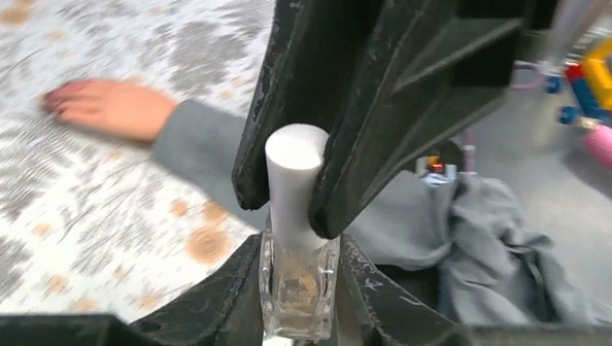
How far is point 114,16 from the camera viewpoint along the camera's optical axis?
0.628 metres

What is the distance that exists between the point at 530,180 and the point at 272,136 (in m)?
0.575

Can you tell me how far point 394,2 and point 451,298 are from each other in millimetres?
394

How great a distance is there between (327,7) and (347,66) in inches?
0.79

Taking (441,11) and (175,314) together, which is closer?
(175,314)

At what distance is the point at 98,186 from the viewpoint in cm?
47.0

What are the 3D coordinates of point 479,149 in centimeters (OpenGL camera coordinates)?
(23.6, 3.1, -60.2)

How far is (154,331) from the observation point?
70 millimetres

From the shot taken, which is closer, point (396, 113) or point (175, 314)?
point (175, 314)

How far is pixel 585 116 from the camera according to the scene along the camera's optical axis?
0.639 m

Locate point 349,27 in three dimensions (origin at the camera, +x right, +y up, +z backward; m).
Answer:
(0.011, 0.037, -0.114)

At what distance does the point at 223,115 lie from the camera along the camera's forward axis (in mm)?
488

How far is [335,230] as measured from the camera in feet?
0.328

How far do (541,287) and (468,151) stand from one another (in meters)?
0.215

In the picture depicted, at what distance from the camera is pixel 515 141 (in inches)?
24.60

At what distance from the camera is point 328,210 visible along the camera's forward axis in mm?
95

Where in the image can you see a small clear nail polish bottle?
(298, 291)

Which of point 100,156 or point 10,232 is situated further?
point 100,156
